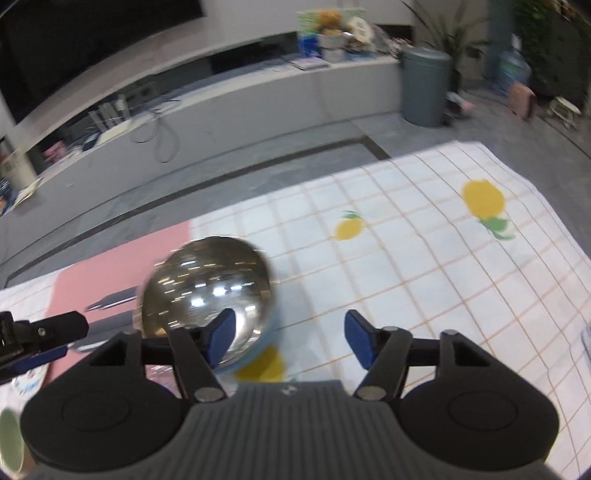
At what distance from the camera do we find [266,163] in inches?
45.27

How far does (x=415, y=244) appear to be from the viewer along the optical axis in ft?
0.948

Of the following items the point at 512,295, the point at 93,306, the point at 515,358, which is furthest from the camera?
the point at 93,306

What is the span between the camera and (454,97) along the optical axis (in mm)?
1146

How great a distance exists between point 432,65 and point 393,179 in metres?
1.031

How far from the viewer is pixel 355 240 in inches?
12.10

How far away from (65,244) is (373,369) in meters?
1.595

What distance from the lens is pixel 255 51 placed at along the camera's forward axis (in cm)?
116.2

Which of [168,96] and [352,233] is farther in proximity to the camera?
[168,96]

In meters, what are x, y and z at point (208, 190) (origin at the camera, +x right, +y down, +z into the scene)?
(-0.346, -0.242, 1.101)

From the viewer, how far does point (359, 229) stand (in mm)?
317

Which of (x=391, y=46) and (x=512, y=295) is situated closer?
(x=512, y=295)

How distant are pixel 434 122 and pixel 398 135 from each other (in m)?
0.238

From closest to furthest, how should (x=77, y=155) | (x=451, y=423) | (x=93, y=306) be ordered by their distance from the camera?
(x=451, y=423) → (x=93, y=306) → (x=77, y=155)

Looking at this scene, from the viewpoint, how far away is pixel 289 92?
3.693ft

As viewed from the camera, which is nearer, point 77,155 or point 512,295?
point 512,295

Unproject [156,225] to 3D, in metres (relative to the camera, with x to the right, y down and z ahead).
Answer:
(-0.542, -0.094, 1.020)

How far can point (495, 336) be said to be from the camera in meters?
0.205

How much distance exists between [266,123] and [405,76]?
73.9cm

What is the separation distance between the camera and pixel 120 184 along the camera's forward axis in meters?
1.190

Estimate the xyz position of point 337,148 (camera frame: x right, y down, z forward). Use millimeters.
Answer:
(202, -441, 1149)

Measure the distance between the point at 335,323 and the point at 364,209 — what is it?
0.507ft

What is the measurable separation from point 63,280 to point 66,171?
3.621 ft
